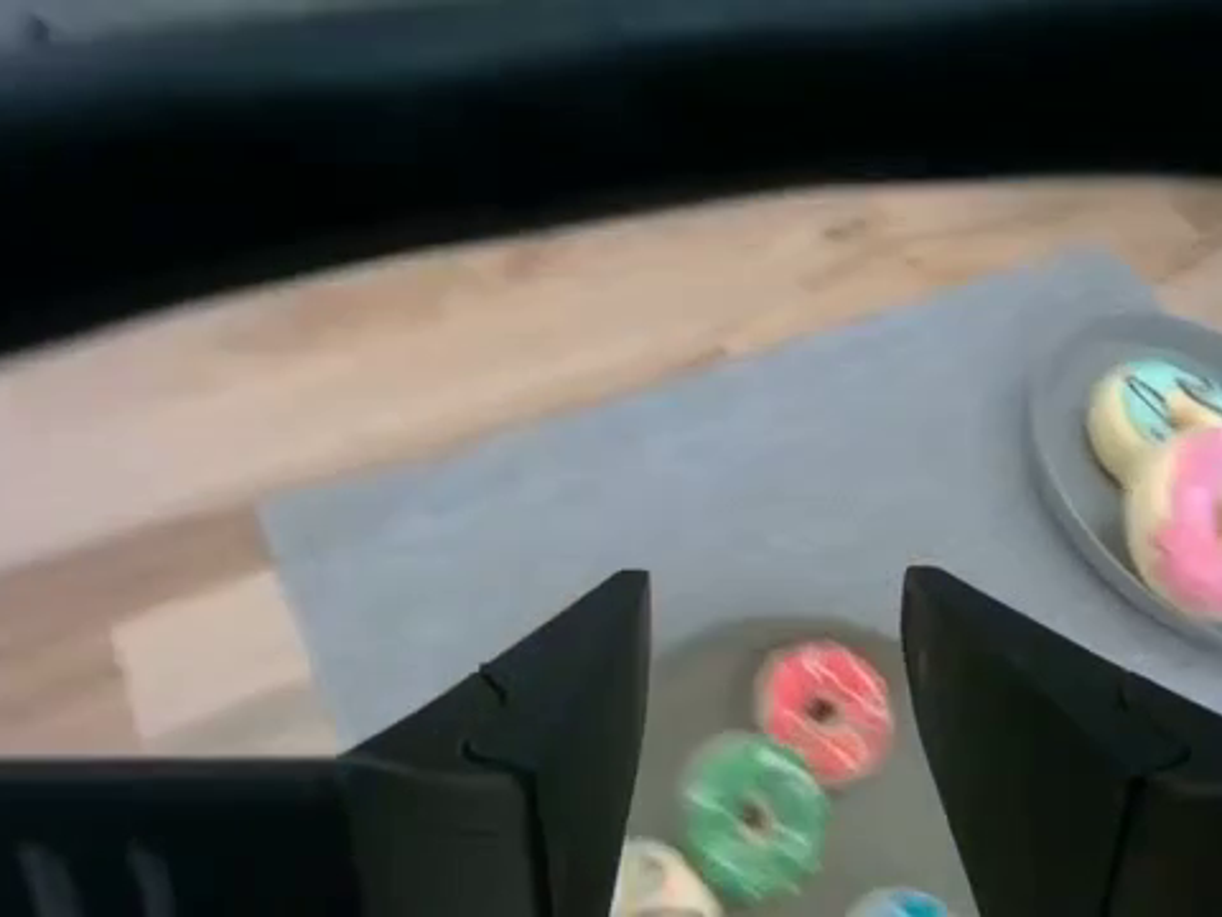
Operator: How far should the jaws open to grab the tiny red donut at pixel <823, 691>, in cm?
Robot: 5.1 cm
Operator: Estimate how far from the lens the tiny red donut at pixel <823, 691> is. Report lengths in cm.
Robot: 29.8 cm
Operator: Depth estimate for the tiny green donut at pixel <749, 793>, please. Report lengths in cm.
Robot: 28.3 cm
Operator: I'd like to know the distance between the tiny green donut at pixel <749, 793> and the tiny red donut at pixel <823, 691>. Report lengths in cm.
Robot: 4.4 cm
